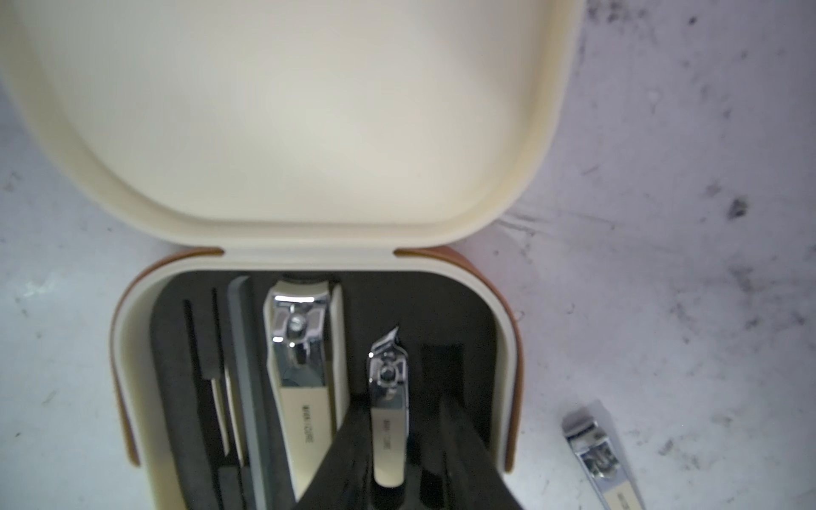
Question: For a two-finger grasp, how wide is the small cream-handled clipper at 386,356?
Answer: It's about 1.1 centimetres across.

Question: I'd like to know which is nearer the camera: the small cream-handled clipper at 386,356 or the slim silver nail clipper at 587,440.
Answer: the small cream-handled clipper

